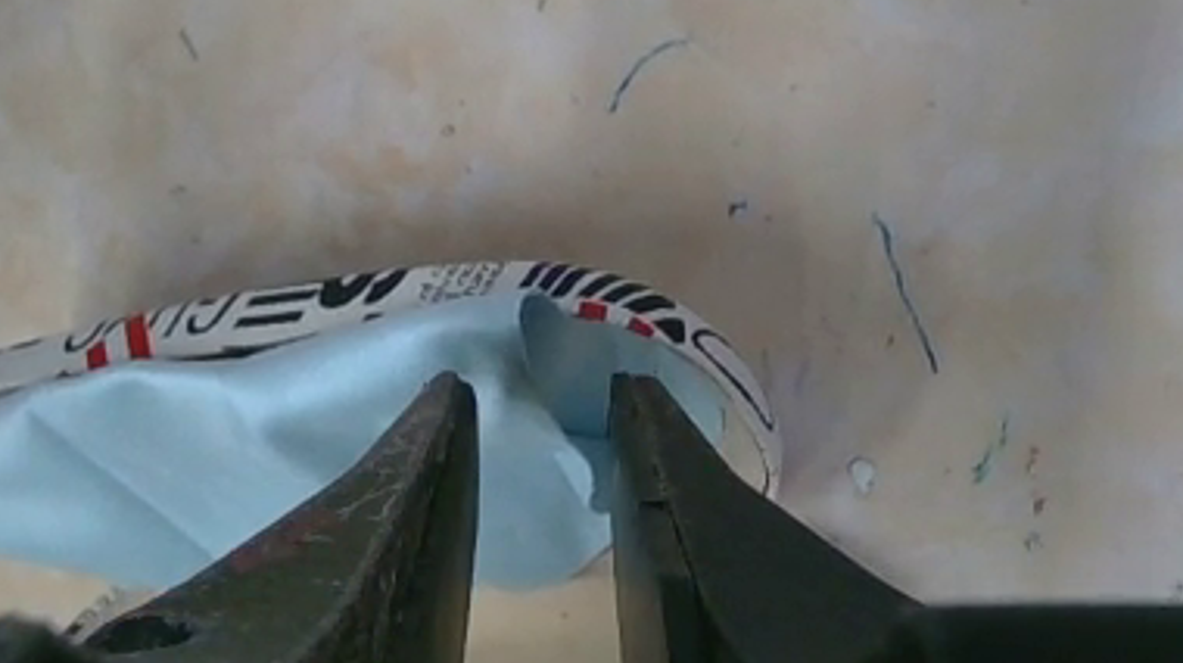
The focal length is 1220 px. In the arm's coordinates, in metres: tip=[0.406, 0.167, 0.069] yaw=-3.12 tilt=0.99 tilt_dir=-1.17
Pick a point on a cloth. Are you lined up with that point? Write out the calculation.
Cloth: at (207, 459)
Where the gripper would land, going straight down: (557, 397)
Error right in the picture ≈ -0.062 m
Error up in the picture ≈ -0.014 m
Picture right, in the arm's axes = (cos(yaw), sin(yaw)) = (cos(-3.12), sin(-3.12)) = (-1.000, -0.022)
Picture up, in the arm's axes = (-sin(yaw), cos(yaw)) = (0.022, -1.000)
Move = error right × picture right + error up × picture up = -0.062 × (-1.000, -0.022) + (-0.014) × (0.022, -1.000) = (0.062, 0.015) m
New position = tip + move = (0.406, 0.167) + (0.062, 0.015) = (0.468, 0.182) m
Length of the move = √(0.062² + 0.015²) = 0.064 m
Lined up (within 0.02 m)? 0.064 ≥ 0.02, so no
